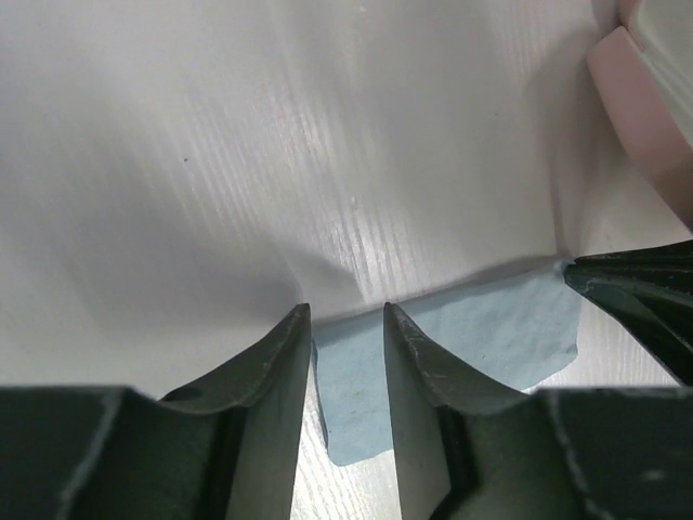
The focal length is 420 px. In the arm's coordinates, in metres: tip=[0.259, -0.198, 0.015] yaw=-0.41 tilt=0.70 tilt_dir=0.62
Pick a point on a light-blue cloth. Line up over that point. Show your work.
Light-blue cloth: at (511, 327)
Where the gripper would land: (335, 305)
Error right in the image ≈ 0.089 m
Error up in the image ≈ -0.027 m
Image right, in the arm's axes = (cos(yaw), sin(yaw)) = (cos(-0.41), sin(-0.41)) = (0.917, -0.399)
Image up, in the arm's axes = (-sin(yaw), cos(yaw)) = (0.399, 0.917)
Move = error right × image right + error up × image up = 0.089 × (0.917, -0.399) + (-0.027) × (0.399, 0.917) = (0.071, -0.060) m
New position = tip + move = (0.259, -0.198) + (0.071, -0.060) = (0.330, -0.258) m
Distance to move = √(0.071² + (-0.060)²) = 0.093 m
Lined up before the move (within 0.02 m)? 0.093 ≥ 0.02, so no
